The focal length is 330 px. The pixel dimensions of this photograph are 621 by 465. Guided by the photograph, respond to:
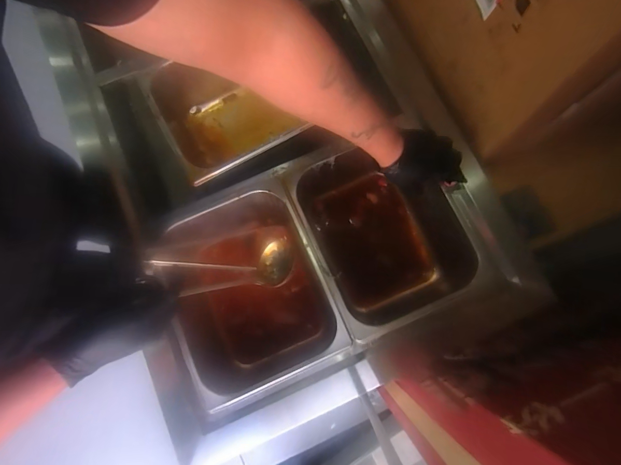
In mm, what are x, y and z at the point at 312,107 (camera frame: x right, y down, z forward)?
(2, -144, 385)

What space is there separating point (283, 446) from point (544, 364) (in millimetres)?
1041

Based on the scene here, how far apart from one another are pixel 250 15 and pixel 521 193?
55.8 centimetres

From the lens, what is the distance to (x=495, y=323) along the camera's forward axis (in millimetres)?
568

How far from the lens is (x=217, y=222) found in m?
0.674

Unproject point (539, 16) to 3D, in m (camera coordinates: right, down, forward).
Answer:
(0.264, -0.250, 0.386)

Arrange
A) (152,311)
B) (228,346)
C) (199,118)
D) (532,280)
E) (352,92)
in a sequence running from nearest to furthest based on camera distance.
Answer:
(352,92)
(152,311)
(532,280)
(228,346)
(199,118)

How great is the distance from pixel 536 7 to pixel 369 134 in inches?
9.11

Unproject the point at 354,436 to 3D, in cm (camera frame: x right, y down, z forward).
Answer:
(15.2, 71.0, 116.4)

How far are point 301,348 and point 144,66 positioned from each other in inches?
24.68

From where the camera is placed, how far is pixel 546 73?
15.91 inches

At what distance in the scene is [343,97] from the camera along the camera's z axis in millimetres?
379

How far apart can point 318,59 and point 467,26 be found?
0.347 metres

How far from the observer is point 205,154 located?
0.770 metres

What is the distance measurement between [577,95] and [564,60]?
93 mm

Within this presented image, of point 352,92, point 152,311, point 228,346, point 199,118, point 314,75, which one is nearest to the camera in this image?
point 314,75

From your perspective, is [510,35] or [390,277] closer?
[510,35]

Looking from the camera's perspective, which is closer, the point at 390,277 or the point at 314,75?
the point at 314,75

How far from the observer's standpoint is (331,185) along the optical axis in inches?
27.78

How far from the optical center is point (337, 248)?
707mm

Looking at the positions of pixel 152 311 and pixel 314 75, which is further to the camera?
pixel 152 311

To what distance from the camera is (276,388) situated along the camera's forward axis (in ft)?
1.710

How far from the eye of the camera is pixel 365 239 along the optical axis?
0.709 m
